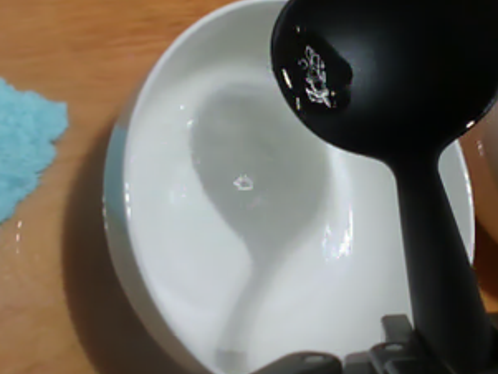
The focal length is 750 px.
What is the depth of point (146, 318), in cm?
28.6
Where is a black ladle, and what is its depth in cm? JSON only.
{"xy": [392, 48], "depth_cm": 23.2}
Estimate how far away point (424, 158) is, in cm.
21.2
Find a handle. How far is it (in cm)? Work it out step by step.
Pixel: (450, 321)
Opposite edges: (407, 277), (467, 258)
Span in the image = sqrt((467 - 407)^2 + (277 - 258)^2) = 63 px
Physical span: about 1.4 cm
Depth = focal length * physical span / span in the image = 750 * 1.4 / 63 = 16.7 cm
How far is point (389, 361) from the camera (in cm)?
14.3
